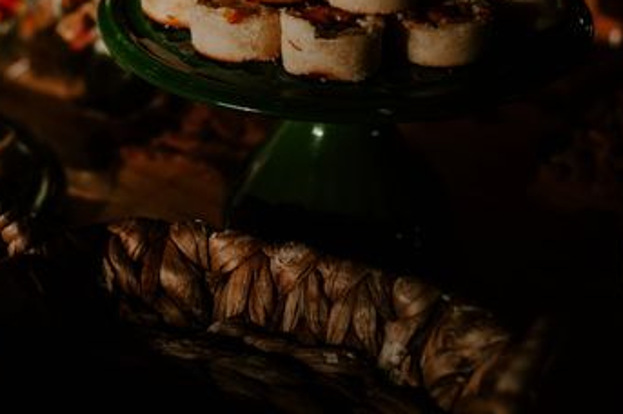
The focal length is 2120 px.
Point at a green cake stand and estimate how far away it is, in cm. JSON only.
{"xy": [338, 128], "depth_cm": 111.7}
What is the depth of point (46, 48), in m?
1.33
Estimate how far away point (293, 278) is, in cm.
101.9
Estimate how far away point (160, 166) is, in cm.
125.1
